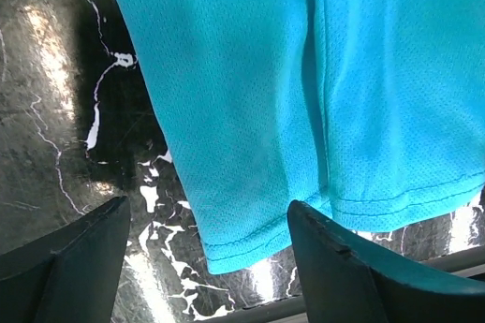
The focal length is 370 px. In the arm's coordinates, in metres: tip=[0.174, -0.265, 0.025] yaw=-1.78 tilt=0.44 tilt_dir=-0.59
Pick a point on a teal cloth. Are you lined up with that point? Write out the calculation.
Teal cloth: at (330, 71)
Where the gripper would land: (208, 207)
Offset right in the image ≈ 0.041 m
Offset up in the image ≈ 0.057 m
Image right, in the arm's axes = (cos(yaw), sin(yaw)) = (cos(-1.78), sin(-1.78)) = (-0.208, -0.978)
Image up, in the arm's axes = (-sin(yaw), cos(yaw)) = (0.978, -0.208)
Move = offset right × image right + offset up × image up = 0.041 × (-0.208, -0.978) + 0.057 × (0.978, -0.208) = (0.047, -0.052) m
Goal = tip + move = (0.174, -0.265) + (0.047, -0.052) = (0.221, -0.317) m
Distance to move = √(0.047² + (-0.052)²) = 0.070 m
Lined up (within 0.02 m)? 0.070 ≥ 0.02, so no
